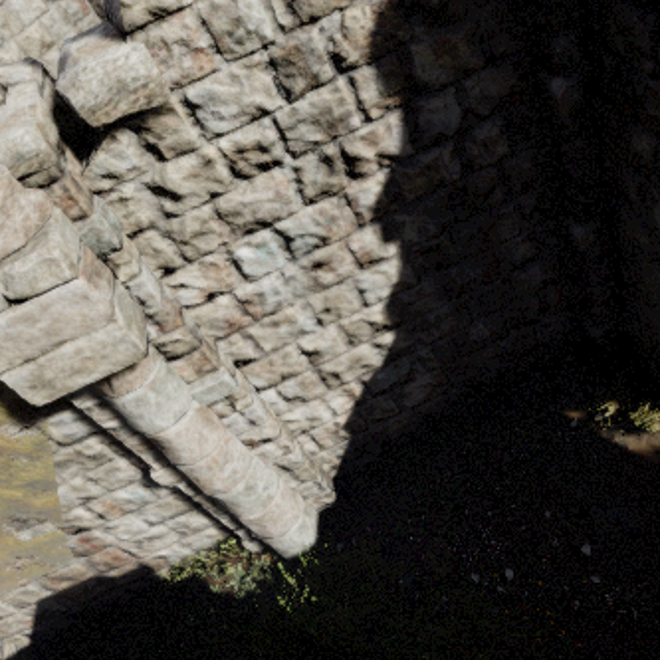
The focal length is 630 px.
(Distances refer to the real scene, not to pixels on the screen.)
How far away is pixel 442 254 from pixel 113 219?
10.2 feet

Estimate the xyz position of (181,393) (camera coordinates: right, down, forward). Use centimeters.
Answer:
(-137, 56, 599)

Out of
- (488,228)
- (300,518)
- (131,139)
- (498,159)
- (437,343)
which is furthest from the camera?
(300,518)

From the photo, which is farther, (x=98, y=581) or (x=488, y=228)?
(x=98, y=581)

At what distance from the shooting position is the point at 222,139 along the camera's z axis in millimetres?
4825

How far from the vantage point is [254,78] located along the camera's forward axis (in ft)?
15.0

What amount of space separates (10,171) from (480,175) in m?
3.84

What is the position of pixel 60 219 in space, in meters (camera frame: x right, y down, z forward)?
(-1.90, -0.80, 4.48)

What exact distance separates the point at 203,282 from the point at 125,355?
1060mm

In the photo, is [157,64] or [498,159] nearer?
[157,64]

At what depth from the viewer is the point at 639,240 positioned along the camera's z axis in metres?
5.60

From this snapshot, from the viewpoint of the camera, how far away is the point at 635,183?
5128mm

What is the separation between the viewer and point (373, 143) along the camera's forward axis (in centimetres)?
519

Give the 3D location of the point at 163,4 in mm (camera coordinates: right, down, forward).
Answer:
(-1104, -2170, 4073)

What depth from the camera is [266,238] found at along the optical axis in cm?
556

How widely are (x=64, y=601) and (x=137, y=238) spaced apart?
5.84m

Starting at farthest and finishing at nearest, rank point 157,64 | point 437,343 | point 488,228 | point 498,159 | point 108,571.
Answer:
point 108,571 → point 437,343 → point 488,228 → point 498,159 → point 157,64

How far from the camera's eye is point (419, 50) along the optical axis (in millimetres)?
4743

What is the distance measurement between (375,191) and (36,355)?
3.03 m

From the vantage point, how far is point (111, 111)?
4.36 meters

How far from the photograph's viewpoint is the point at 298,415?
7.32 meters

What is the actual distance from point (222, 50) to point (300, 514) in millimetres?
5462
